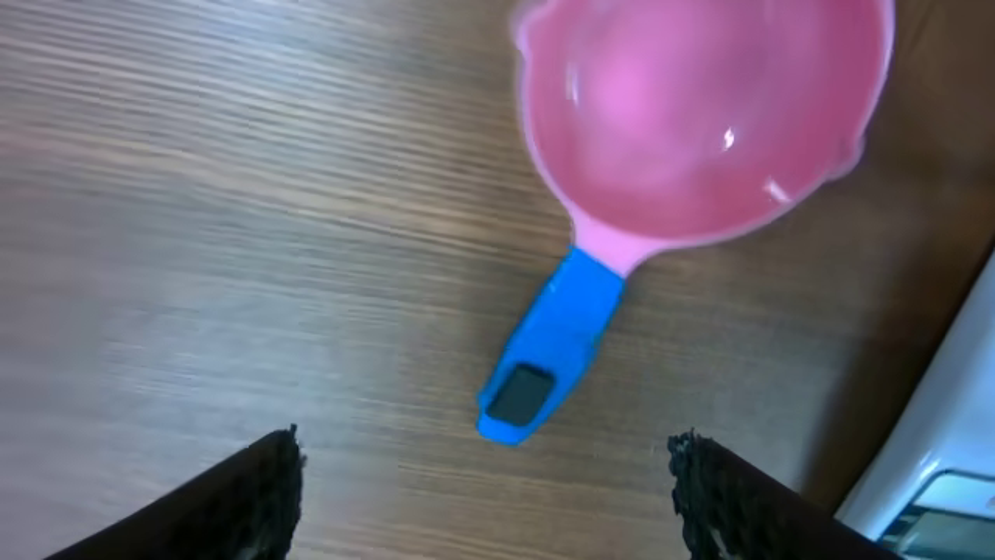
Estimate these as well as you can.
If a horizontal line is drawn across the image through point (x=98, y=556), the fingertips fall above it.
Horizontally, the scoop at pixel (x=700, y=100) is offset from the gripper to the right.
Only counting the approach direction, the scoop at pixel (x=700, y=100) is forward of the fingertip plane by 0.08m.
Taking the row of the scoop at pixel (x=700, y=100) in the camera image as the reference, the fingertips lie below it.
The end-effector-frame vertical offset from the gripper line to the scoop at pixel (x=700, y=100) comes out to 0.06m up.
